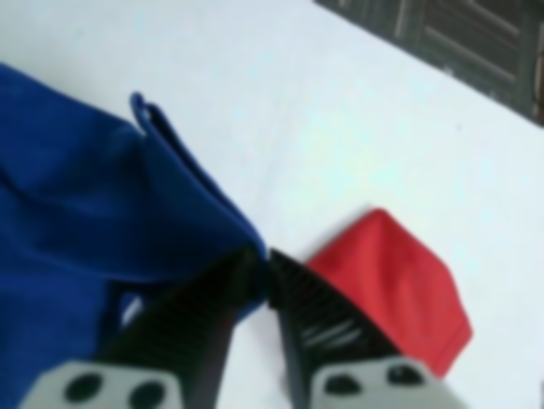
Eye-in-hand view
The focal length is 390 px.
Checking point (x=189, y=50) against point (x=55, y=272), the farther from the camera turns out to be point (x=189, y=50).
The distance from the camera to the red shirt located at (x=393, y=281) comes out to 13 inches.
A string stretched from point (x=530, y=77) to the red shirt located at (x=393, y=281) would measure 68 inches.
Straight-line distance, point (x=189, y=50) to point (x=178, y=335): 12 inches.
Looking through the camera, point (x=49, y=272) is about 10 inches away.
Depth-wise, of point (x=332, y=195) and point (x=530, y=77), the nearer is point (x=332, y=195).
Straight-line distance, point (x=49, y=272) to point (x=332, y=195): 9 inches.
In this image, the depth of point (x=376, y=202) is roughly 15 inches.
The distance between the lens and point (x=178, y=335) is 4 inches.
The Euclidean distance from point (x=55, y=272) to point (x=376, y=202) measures 11 inches.
